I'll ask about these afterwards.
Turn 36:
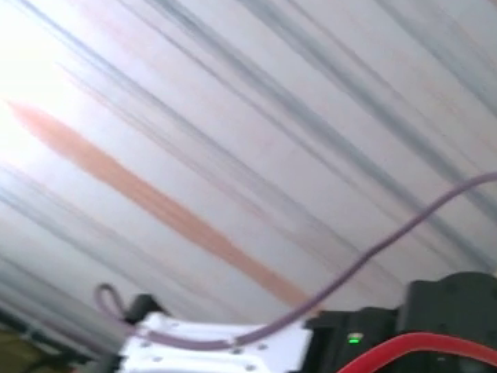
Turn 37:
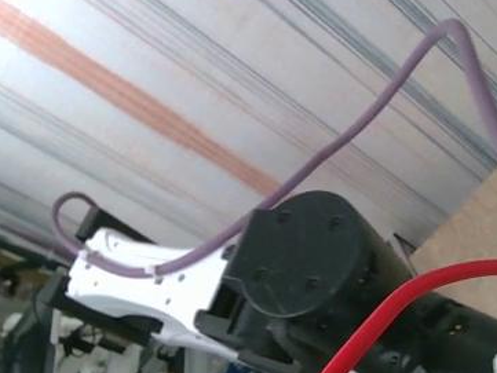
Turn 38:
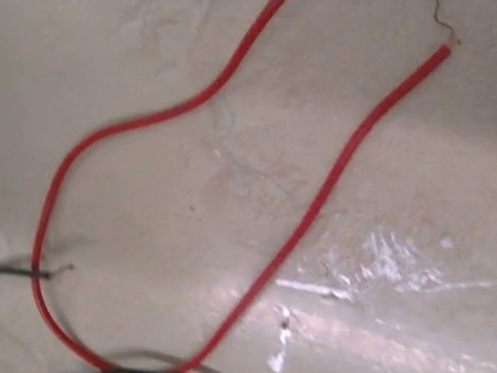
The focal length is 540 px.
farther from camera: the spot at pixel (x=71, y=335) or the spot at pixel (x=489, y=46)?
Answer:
The spot at pixel (x=71, y=335)
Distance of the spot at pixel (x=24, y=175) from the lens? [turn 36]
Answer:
Approx. 76.9 centimeters
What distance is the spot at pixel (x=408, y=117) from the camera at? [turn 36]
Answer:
Approx. 76.2 centimeters
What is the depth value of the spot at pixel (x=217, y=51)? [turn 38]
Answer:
Approx. 17.9 centimeters
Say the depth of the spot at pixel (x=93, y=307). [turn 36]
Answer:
Approx. 83.0 centimeters
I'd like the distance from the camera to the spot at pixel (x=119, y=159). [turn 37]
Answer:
Approx. 73.8 centimeters
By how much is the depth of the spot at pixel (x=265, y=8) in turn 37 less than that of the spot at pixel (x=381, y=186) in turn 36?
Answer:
13.2 centimeters
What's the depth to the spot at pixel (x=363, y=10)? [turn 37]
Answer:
Approx. 66.3 centimeters
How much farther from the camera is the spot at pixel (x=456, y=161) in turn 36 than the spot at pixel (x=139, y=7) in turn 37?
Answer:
13.1 centimeters
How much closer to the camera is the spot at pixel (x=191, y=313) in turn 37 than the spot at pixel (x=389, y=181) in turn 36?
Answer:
43.3 centimeters
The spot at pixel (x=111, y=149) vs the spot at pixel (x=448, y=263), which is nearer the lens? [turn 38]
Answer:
The spot at pixel (x=448, y=263)
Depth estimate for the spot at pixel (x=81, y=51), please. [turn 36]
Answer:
Approx. 72.7 centimeters
